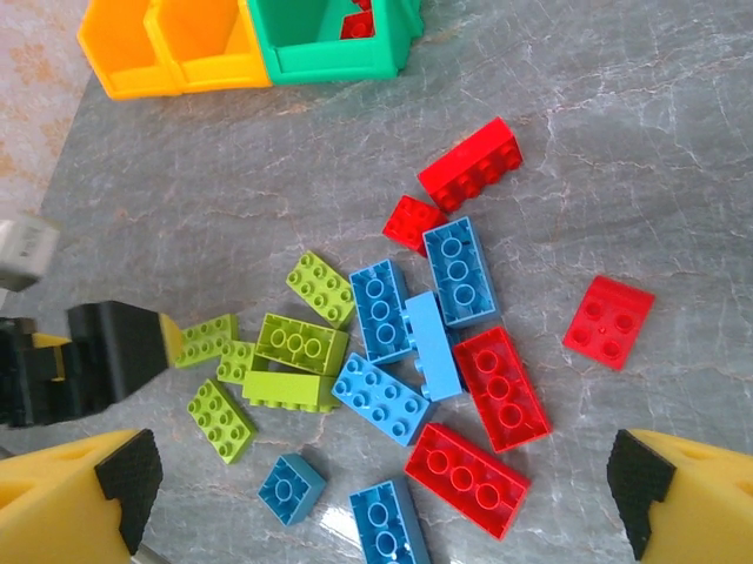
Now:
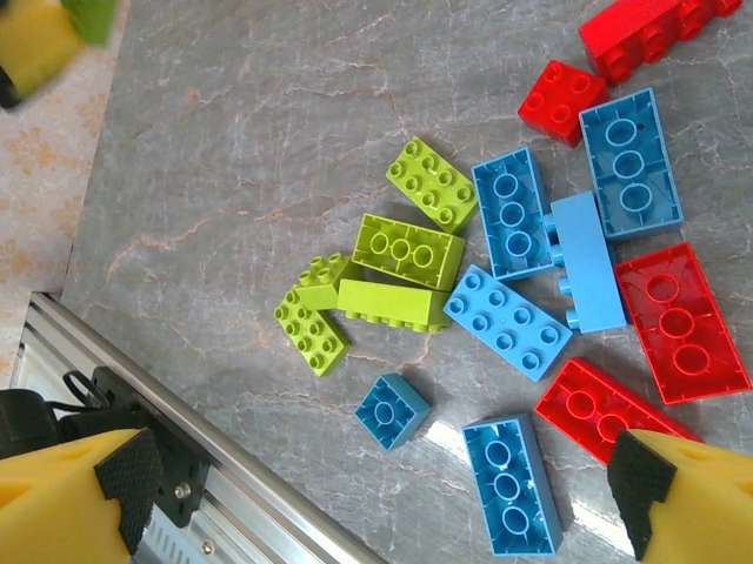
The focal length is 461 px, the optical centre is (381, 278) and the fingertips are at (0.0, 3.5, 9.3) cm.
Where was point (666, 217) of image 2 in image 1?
[485, 308]
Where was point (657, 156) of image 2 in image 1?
[476, 264]
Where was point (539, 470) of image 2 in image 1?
[413, 526]
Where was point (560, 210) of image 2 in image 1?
[411, 306]
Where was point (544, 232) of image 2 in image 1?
[403, 323]
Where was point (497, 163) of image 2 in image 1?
[368, 271]
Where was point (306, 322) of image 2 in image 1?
[216, 413]
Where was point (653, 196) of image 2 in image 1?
[475, 293]
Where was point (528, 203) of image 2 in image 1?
[394, 301]
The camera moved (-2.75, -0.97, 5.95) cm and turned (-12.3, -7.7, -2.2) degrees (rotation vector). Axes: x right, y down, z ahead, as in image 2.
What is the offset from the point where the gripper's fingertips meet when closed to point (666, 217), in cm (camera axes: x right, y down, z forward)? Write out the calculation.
Same point in image 1: (485, 308)
Lens distortion: small
Without the rotation = (485, 308) rotated by (12.3, 7.7, 2.2) degrees = (555, 213)
Disparity in x = 555 − 666 = -111 px
Pixels from centre = 555 − 381 = 174 px
Depth = (focal length × move right − pixels from centre × move ahead) / disparity = (461 × (-2.75) − 174 × 5.95) / (-111) = (-1267.75 − 1035.3) / (-111) = -2303.05 / (-111) = 20.7 cm
Right of the camera = (x − centre x) × depth / focal length = (666 − 381) × 20.7 / 461 = 12.8 cm
Down from the camera = (y − centre y) × depth / focal length = (217 − 278) × 20.7 / 461 = -2.7 cm
Offset = (right, down, depth) − fingertips = (12.8, -2.7, 20.7) − (0.0, 3.5, 9.3) = (12.8, -6.2, 11.4) cm
Is that point where the fingertips would close? no
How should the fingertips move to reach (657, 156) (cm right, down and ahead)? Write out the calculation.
Same point in image 1: (476, 264)
Lens distortion: small
Without the rotation = (476, 264) rotated by (12.3, 7.7, 2.2) degrees = (550, 165)
Disparity in x = 550 − 657 = -107 px
Pixels from centre = 550 − 381 = 169 px
Depth = (focal length × move right − pixels from centre × move ahead) / disparity = (461 × (-2.75) − 169 × 5.95) / (-107) = (-1267.75 − 1005.55) / (-107) = -2273.3 / (-107) = 21.2 cm
Right of the camera ≈ 12.8 cm
Down from the camera ≈ -5.7 cm
Offset = (right, down, depth) − fingertips = (12.8, -5.7, 21.2) − (0.0, 3.5, 9.3) = (12.8, -9.2, 11.9) cm
Is that point where the fingertips would close? no
